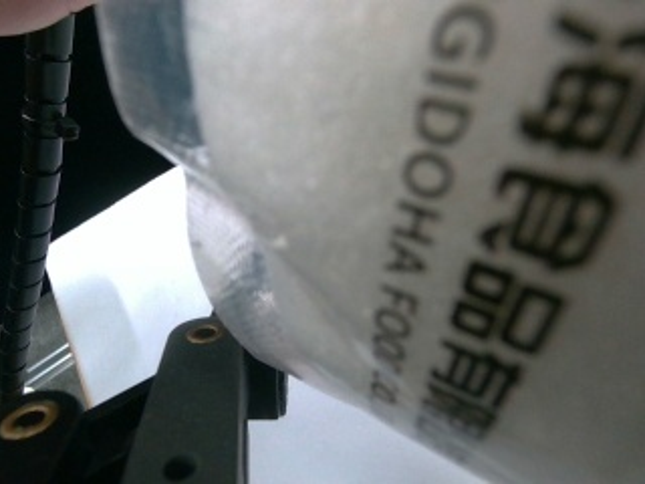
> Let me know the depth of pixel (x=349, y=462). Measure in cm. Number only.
18.8
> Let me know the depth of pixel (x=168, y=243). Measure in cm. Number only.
31.0
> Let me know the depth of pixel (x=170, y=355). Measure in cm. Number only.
8.3
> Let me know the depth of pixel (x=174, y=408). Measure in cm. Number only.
7.0
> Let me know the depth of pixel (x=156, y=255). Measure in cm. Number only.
30.6
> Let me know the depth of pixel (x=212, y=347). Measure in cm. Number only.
8.6
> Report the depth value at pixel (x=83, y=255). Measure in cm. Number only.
32.5
